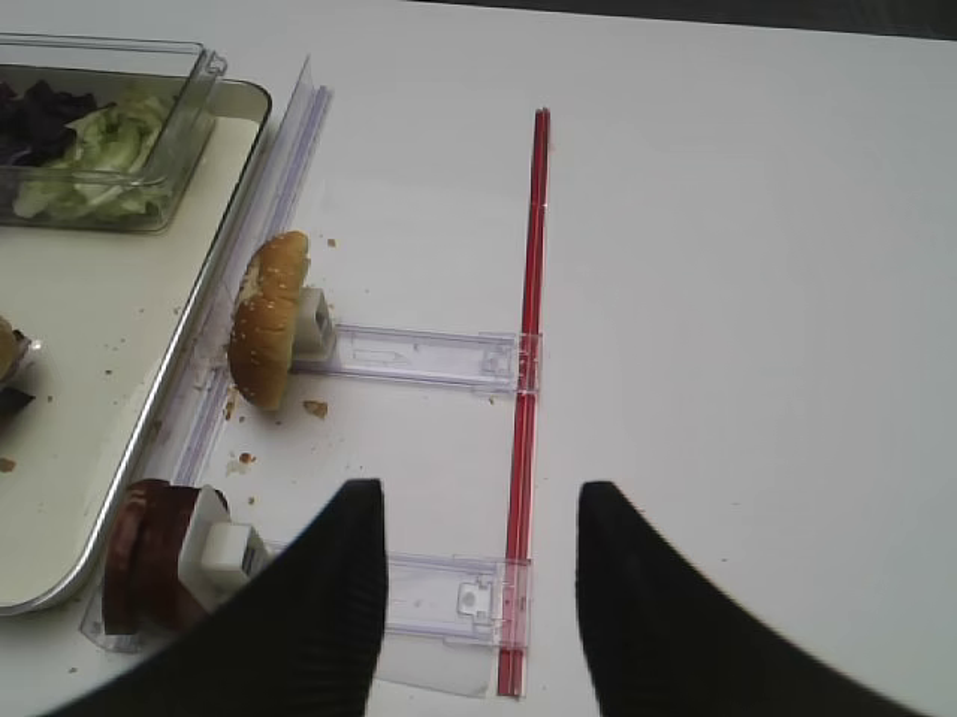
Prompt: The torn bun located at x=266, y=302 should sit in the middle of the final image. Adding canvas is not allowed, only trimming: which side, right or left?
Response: right

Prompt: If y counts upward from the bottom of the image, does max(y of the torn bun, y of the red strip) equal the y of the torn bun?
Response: yes

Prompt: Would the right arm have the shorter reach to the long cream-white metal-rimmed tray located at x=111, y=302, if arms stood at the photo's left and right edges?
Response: no

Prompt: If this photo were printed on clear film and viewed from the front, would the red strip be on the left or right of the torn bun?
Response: right

